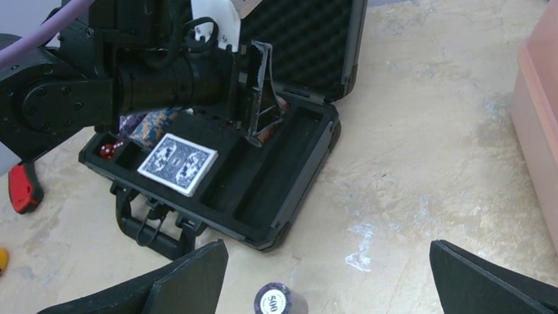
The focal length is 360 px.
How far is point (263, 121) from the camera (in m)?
0.414
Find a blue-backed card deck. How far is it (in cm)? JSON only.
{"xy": [176, 165], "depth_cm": 46.4}
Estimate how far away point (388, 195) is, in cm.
46.1
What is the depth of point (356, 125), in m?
0.523
